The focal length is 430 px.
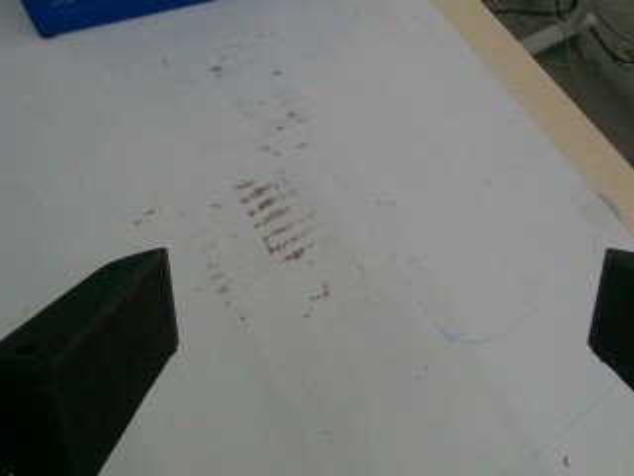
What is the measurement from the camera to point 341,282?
0.979 ft

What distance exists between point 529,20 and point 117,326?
1827 millimetres

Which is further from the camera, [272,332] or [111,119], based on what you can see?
[111,119]

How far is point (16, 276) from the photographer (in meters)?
0.274

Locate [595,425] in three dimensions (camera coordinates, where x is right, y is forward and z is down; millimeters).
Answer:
(188, 278, 126)

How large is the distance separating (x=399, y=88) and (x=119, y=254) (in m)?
0.269

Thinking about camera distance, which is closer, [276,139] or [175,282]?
[175,282]

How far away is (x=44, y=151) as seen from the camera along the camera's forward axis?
0.313 meters

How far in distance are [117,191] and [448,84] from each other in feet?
0.982

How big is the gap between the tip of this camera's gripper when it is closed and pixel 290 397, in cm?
17.8

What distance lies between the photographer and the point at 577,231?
1.132 feet

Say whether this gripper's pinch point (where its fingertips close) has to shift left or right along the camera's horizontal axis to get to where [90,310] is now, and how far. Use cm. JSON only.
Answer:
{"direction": "left", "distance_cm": 5.1}

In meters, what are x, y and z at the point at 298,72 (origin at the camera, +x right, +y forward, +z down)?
(-0.016, 0.378, -0.145)

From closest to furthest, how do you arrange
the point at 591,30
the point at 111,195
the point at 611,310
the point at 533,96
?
the point at 611,310 → the point at 111,195 → the point at 533,96 → the point at 591,30

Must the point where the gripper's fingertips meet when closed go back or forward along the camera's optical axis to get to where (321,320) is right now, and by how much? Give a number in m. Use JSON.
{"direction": "forward", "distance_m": 0.174}

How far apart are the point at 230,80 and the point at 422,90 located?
17.1 centimetres

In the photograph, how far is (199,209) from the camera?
309 millimetres

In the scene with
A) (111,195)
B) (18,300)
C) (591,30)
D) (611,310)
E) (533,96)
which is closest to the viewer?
(611,310)

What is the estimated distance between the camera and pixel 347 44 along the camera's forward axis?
0.403m

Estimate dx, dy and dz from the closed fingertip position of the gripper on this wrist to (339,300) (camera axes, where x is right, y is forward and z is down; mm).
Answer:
(1, 181, 36)

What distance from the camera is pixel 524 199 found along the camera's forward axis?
35.2cm

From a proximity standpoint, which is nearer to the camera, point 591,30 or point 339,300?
point 339,300

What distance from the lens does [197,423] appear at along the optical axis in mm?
250

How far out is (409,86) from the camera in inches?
15.33

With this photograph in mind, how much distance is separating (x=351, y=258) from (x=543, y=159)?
0.681ft

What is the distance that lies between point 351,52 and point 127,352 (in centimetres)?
38.0

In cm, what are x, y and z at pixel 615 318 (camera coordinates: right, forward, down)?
(6.1, 8.5, 1.7)
